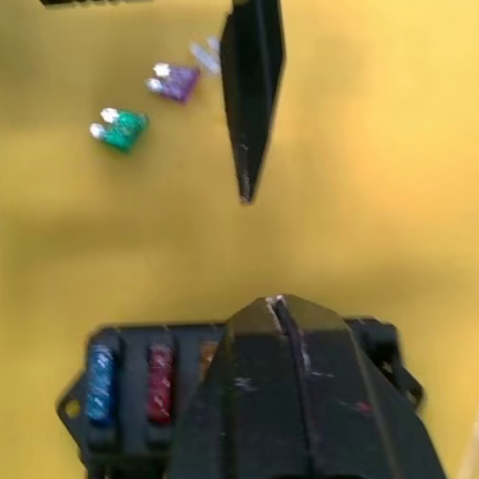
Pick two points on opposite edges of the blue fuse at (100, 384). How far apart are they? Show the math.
Real span ≈ 2.1 cm
Edge pixels: (98, 425), (102, 345)
Span in pixels = sqrt((102 - 98)^2 + (425 - 345)^2) = 80 px
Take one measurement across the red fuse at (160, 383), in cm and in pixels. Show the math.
Real span ≈ 2.1 cm
Edge pixels: (159, 424), (161, 345)
Span in pixels = sqrt((161 - 159)^2 + (424 - 345)^2) = 79 px
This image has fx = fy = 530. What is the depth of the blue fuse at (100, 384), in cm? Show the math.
Distance from the camera = focal length * real span / span in pixels = 530 * 2.1 / 80 = 13.9 cm
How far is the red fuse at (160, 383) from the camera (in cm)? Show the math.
Distance from the camera = focal length * real span / span in pixels = 530 * 2.1 / 79 = 14.1 cm
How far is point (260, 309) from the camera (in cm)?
8.6
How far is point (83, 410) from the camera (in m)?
0.15
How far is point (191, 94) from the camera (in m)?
0.22
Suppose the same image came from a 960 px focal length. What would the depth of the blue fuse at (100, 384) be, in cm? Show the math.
Distance from the camera = focal length * real span / span in pixels = 960 * 2.1 / 80 = 25.2 cm
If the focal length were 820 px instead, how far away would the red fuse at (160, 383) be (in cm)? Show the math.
Distance from the camera = focal length * real span / span in pixels = 820 * 2.1 / 79 = 21.8 cm
